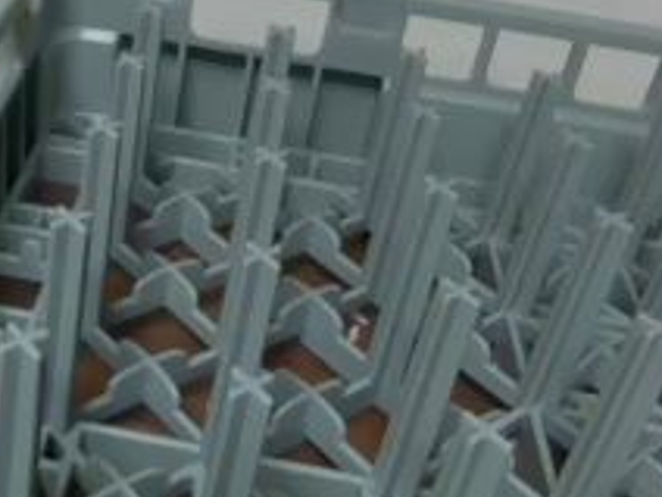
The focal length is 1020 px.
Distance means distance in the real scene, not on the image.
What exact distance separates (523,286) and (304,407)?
118mm

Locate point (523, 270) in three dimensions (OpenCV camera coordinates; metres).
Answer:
(0.072, 0.008, 0.413)

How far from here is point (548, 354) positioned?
36.5 cm

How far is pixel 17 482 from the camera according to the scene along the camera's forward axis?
246 millimetres

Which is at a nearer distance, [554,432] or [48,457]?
[48,457]

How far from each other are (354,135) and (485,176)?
0.065 meters

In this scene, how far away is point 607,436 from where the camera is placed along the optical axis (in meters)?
0.309

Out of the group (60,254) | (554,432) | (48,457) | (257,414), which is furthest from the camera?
(554,432)

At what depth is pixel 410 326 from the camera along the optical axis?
354mm

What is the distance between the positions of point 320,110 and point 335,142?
1.6 cm

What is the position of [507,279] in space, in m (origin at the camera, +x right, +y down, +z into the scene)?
(0.067, 0.011, 0.418)

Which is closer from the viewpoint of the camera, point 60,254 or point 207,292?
point 60,254

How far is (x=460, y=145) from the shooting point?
47.9 cm

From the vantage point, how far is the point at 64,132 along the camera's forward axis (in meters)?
0.451

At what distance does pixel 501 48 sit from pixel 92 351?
27.2 centimetres

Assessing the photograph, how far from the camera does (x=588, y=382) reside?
38.9cm

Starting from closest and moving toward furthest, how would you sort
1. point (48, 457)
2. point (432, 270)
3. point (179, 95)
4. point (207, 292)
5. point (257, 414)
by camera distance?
1. point (257, 414)
2. point (48, 457)
3. point (432, 270)
4. point (207, 292)
5. point (179, 95)

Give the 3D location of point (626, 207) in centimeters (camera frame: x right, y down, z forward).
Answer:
(12.0, -1.8, 45.0)

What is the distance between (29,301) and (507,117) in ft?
0.750

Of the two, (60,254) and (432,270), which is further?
(432,270)

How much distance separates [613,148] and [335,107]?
118 millimetres

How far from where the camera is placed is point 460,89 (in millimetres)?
472

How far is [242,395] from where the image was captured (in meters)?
0.233
